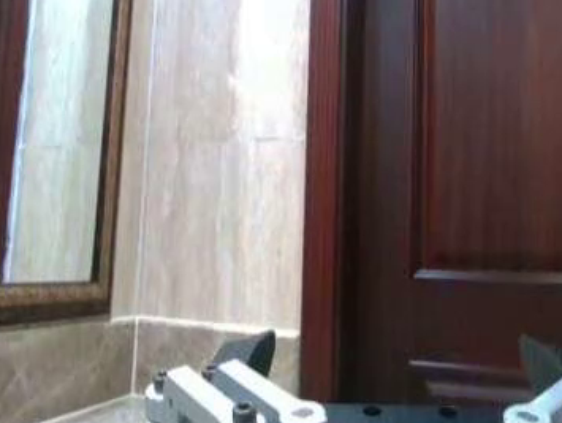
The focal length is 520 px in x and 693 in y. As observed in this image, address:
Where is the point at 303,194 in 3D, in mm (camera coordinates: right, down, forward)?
(48, -27, 1032)

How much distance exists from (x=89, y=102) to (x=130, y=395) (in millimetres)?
516

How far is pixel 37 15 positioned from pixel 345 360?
3.270 feet

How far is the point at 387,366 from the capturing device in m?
1.035

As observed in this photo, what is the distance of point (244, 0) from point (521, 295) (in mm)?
747

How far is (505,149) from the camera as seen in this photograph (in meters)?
0.969

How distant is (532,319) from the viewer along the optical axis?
3.031 ft

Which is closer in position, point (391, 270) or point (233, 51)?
point (391, 270)

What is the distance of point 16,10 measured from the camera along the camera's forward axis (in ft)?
4.541

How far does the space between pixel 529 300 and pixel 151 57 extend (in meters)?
0.915

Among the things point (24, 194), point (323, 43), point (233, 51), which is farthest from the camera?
point (24, 194)

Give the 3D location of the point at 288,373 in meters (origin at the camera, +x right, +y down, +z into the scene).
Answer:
(0.020, 0.228, 0.998)

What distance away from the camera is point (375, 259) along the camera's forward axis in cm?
105.8

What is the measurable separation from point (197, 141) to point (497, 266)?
664 millimetres

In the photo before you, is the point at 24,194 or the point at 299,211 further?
the point at 24,194

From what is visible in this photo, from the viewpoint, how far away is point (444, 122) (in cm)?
102.5

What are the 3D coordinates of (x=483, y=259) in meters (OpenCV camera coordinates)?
(0.402, 0.071, 0.973)

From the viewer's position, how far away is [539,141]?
3.095 ft

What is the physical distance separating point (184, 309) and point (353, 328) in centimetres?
35.6

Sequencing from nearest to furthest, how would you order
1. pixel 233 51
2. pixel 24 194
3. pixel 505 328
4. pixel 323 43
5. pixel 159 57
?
pixel 505 328 → pixel 323 43 → pixel 233 51 → pixel 159 57 → pixel 24 194

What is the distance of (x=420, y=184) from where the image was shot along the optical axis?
3.395ft

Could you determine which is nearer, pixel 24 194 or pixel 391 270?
pixel 391 270

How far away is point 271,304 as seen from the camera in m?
1.050
